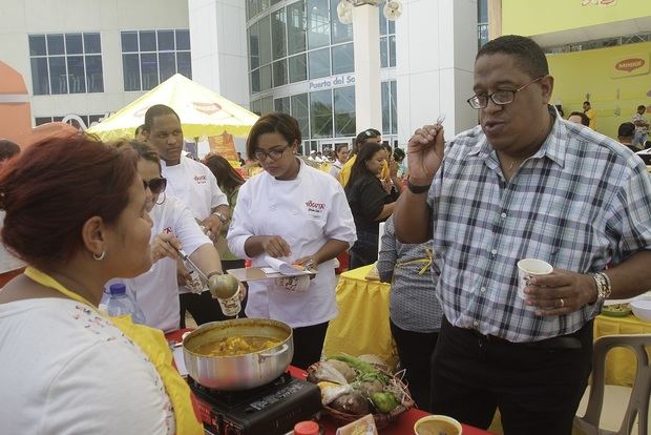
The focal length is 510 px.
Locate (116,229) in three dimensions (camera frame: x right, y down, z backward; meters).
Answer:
(-0.44, 0.03, -1.06)

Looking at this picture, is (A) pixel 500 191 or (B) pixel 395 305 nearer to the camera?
(A) pixel 500 191

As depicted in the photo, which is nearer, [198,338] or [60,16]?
[198,338]

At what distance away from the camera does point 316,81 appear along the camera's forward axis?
2170cm

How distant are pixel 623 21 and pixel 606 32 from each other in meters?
1.46

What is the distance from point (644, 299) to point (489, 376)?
1534mm

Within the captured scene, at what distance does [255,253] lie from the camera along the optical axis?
2637mm

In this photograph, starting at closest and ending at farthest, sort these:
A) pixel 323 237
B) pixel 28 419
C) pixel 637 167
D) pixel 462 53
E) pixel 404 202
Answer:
pixel 28 419
pixel 637 167
pixel 404 202
pixel 323 237
pixel 462 53

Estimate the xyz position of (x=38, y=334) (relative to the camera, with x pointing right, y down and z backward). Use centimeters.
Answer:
(-51, 21, -90)

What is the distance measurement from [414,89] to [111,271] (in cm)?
1609

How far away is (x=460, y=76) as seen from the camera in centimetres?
1579

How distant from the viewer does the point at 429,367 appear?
286 cm

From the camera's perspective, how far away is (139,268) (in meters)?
1.17

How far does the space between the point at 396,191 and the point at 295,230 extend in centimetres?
343

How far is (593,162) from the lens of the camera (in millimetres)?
1689

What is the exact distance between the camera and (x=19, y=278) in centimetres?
104

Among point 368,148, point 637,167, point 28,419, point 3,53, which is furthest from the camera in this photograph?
point 3,53

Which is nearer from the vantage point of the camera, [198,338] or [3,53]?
[198,338]

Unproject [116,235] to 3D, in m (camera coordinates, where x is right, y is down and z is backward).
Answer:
(-0.44, 0.04, -1.07)

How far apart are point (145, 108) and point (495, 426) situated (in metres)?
6.97

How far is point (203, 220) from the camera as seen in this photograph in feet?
12.3

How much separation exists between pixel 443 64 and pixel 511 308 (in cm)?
1509

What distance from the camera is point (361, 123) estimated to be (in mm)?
13062
